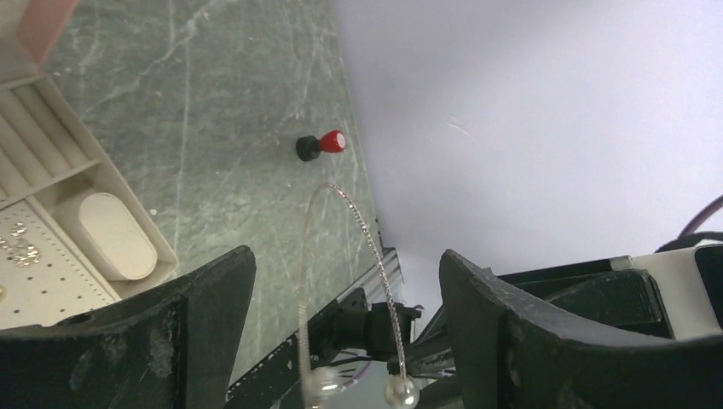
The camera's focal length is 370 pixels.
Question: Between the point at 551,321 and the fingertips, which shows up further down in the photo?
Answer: In the photo, the point at 551,321 appears further down.

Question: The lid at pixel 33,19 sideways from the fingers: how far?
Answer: Roughly 19.0 cm to the left.

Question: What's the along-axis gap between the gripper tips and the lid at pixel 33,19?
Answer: About 14.1 cm.

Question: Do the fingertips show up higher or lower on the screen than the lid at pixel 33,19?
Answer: The fingertips are lower in the picture.

